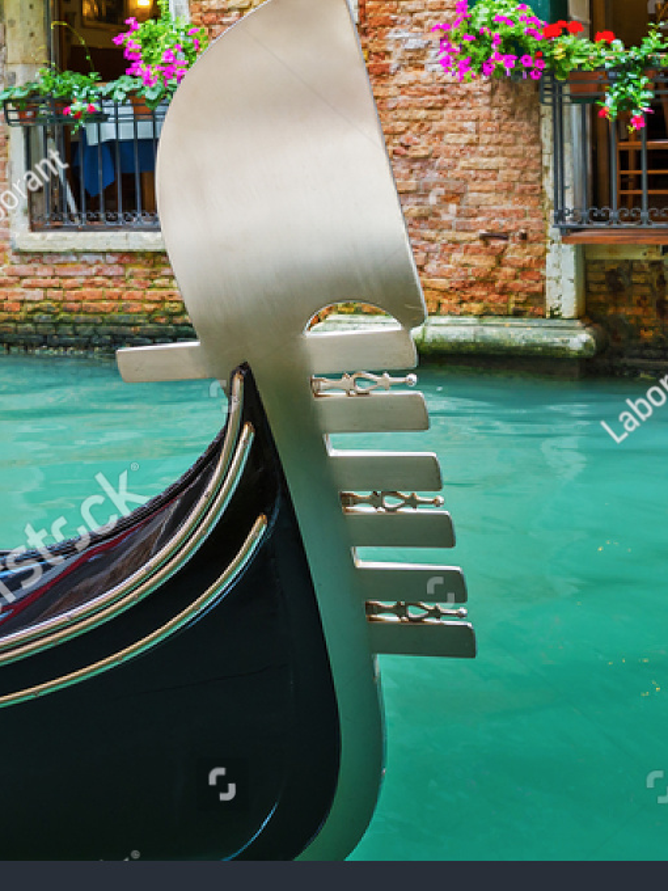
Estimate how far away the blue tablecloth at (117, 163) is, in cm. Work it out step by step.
Opposite edges: (79, 170), (155, 162)
True size ≈ 37.5 cm
Apparent size = √((155 - 79)² + (170 - 162)²) = 76 px
Focal length ≈ 1400 px
Depth = focal length × true size / apparent size = 1400 × 37.5 / 76 = 690.8 cm
